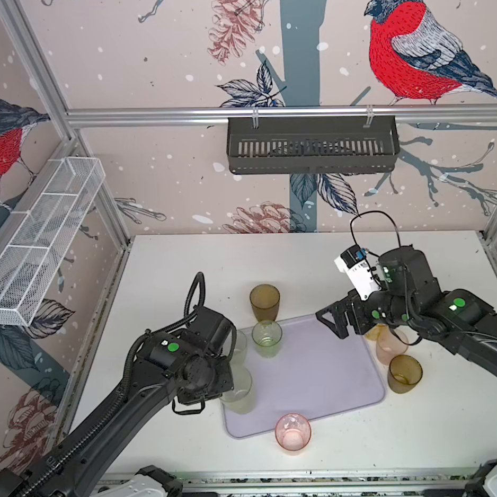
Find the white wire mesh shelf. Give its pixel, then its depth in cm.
(13, 289), 71.5 cm
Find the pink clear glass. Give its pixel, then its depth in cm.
(293, 433), 83.8 cm
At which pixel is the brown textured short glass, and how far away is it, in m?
(404, 372), 0.899 m
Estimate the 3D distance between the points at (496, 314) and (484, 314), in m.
0.016
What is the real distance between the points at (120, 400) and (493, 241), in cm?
120.0
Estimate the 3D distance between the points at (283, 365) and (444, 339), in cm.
50.7
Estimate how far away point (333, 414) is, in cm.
86.5
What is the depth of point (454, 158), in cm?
106.9
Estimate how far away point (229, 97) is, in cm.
93.8
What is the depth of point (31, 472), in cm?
40.7
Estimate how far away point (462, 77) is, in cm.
90.6
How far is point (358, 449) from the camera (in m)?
0.829
